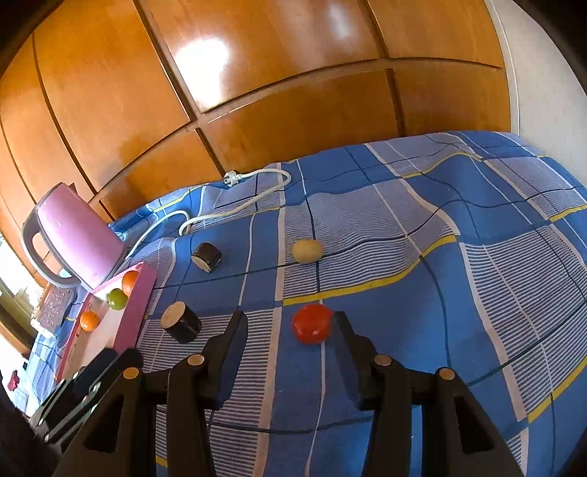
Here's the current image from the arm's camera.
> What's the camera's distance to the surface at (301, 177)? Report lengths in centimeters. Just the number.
34.0
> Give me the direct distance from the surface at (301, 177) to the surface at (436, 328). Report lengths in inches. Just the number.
11.4
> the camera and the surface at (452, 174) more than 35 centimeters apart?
no
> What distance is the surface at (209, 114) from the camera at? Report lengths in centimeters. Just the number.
36.0
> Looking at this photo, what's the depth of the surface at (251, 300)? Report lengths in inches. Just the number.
8.2
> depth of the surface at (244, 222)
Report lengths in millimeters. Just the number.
304
